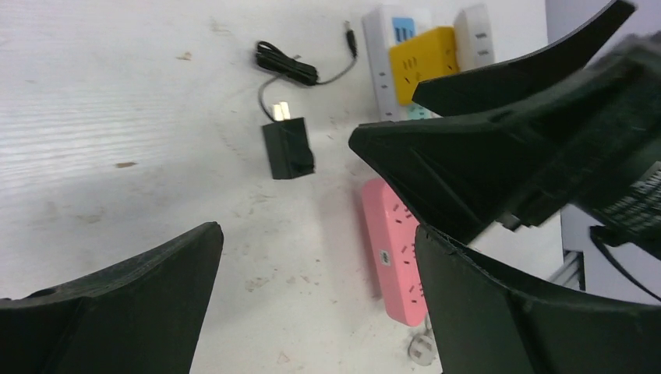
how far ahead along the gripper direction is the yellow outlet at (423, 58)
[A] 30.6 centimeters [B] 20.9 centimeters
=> B
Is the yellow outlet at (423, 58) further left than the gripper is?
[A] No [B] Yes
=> A
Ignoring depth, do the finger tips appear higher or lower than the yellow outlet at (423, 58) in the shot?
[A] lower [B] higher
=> A
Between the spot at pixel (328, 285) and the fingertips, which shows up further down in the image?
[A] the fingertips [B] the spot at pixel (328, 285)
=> B
